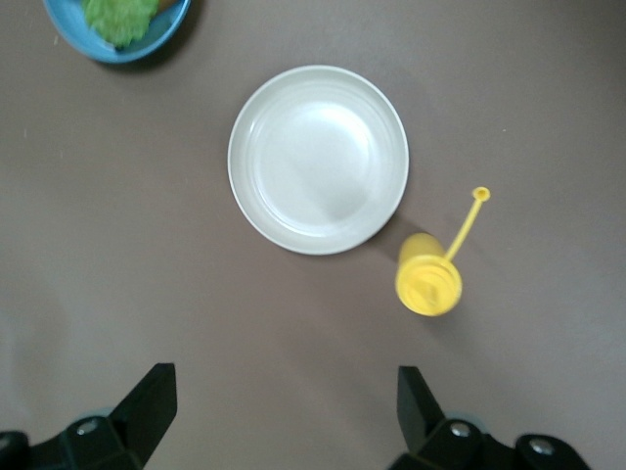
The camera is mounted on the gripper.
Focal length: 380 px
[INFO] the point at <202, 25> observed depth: 17.1 inches
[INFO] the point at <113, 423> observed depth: 4.4 inches
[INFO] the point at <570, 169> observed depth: 14.9 inches
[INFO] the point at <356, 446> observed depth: 18.5 inches
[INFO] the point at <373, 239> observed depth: 16.9 inches
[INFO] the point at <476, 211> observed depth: 15.7 inches
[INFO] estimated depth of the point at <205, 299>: 19.1 inches
